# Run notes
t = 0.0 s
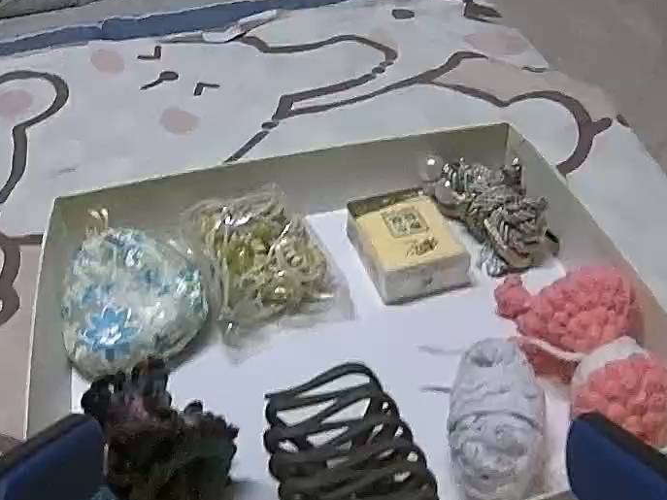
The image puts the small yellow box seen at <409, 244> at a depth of 17 inches.
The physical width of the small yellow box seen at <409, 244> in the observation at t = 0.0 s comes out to 2 inches.
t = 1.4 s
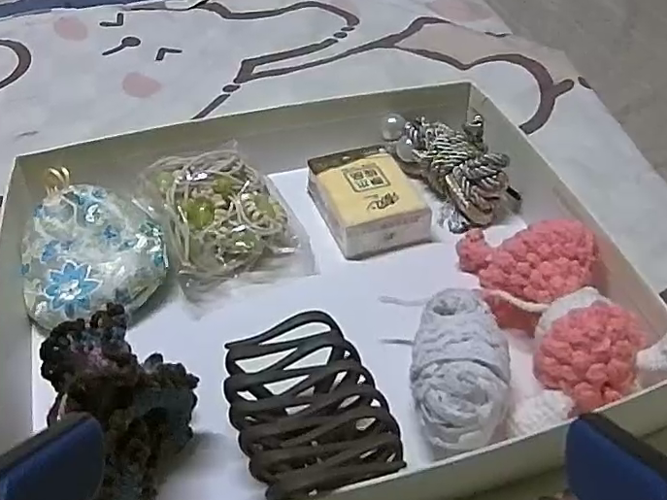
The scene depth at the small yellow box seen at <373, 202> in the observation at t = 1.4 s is 17 inches.
